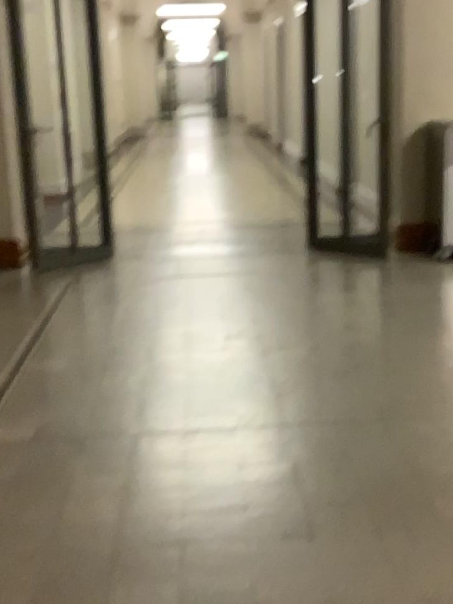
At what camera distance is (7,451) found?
386 centimetres

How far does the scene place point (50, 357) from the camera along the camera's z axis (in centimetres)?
503

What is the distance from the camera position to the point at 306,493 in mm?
3351

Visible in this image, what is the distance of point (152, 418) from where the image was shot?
415cm

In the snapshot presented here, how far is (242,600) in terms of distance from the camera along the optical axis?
2692 mm

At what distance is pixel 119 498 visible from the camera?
11.1 ft

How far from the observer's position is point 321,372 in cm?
467
